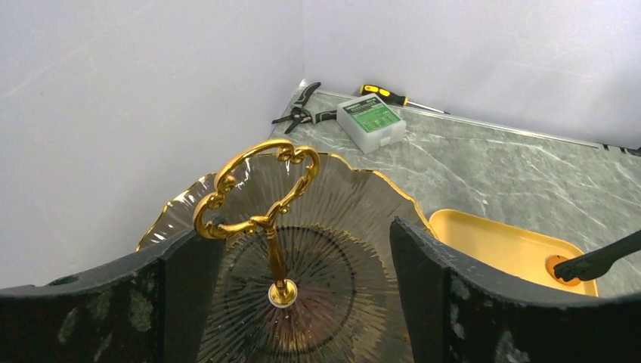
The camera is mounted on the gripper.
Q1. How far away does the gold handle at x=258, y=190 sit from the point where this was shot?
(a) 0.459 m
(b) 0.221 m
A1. b

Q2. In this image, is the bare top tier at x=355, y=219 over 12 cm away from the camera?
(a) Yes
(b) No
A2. a

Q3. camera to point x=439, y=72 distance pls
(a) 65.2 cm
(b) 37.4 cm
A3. a

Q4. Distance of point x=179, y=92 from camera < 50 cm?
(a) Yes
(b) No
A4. a

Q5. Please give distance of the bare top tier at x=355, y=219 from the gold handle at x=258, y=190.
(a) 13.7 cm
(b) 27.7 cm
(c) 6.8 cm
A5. c

